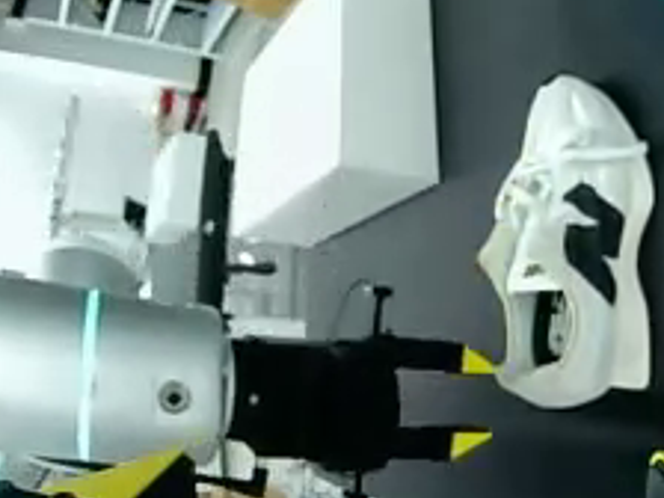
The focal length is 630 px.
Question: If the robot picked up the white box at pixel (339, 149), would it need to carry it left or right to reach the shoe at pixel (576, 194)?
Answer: right

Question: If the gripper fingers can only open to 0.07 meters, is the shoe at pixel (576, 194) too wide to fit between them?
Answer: yep

